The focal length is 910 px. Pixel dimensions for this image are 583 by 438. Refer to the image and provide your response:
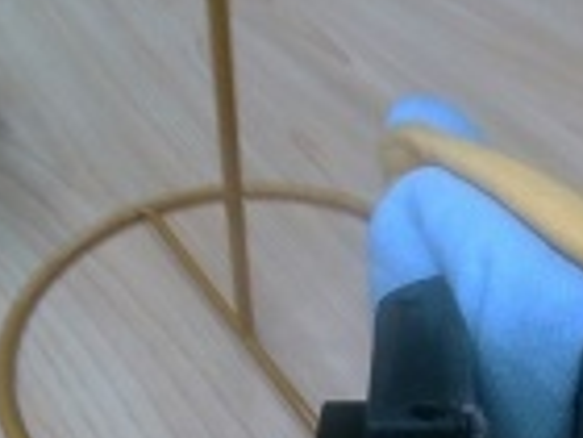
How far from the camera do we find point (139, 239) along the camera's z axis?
351mm

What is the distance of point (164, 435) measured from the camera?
28.2cm

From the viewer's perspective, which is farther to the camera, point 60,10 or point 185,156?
point 60,10

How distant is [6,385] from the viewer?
11.66 inches

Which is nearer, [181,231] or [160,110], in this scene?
[181,231]

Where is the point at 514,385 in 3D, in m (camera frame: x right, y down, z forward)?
(0.023, 0.017, 0.092)

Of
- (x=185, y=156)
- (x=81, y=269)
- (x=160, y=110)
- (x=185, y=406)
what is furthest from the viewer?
(x=160, y=110)

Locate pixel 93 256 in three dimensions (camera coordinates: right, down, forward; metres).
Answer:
(-0.071, 0.015, 0.346)

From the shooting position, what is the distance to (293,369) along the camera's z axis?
0.986ft

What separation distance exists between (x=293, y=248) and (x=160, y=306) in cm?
5.5

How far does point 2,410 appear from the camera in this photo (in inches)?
11.32

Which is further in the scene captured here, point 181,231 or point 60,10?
point 60,10

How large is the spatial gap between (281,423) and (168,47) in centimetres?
23.4

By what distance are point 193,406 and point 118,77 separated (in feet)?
0.66

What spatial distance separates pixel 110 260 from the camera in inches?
13.53

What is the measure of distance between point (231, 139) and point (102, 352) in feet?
0.32

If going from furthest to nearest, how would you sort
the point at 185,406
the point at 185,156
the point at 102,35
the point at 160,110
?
1. the point at 102,35
2. the point at 160,110
3. the point at 185,156
4. the point at 185,406

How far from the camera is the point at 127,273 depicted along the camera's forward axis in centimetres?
33.8

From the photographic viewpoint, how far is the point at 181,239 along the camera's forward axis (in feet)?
1.15

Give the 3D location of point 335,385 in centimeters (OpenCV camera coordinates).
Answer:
(1.5, 5.5, 29.3)

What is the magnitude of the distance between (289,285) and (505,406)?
0.787 ft

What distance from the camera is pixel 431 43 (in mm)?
460
